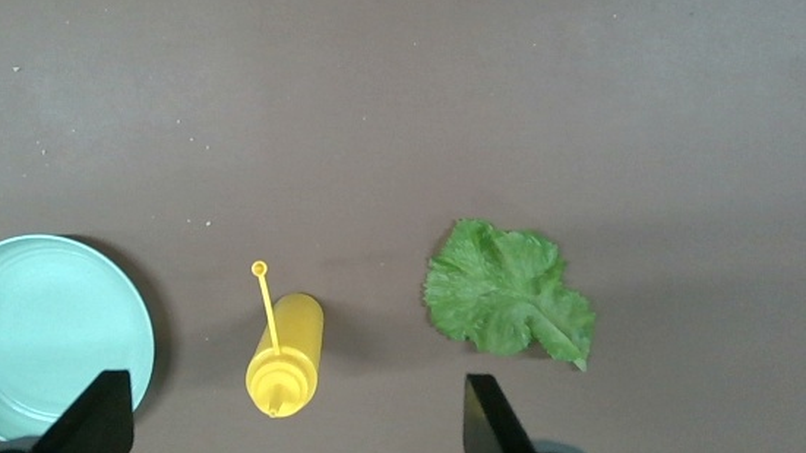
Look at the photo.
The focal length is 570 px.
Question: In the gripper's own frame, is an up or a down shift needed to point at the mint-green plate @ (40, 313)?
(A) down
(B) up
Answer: A

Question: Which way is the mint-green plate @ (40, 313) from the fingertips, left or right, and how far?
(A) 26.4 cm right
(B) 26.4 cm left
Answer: B

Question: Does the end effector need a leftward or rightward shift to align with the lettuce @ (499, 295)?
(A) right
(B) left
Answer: A

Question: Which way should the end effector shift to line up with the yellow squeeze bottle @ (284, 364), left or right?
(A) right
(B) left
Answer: B

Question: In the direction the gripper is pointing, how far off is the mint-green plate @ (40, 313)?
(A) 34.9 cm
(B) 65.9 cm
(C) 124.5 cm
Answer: A

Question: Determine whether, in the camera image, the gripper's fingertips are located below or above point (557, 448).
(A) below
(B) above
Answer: B

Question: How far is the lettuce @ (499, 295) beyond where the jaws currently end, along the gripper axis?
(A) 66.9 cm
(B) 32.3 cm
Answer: B

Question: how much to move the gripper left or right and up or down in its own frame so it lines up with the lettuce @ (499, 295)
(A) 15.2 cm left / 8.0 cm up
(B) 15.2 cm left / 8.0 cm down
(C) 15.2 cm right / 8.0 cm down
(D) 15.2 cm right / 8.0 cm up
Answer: C

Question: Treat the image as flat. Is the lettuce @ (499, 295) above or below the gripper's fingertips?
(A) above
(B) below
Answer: A

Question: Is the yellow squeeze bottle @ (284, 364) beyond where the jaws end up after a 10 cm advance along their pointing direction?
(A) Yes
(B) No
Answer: A

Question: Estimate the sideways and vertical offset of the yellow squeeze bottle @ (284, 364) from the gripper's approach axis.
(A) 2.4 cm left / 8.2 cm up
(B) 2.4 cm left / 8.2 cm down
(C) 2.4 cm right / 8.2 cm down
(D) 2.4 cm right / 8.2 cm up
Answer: B

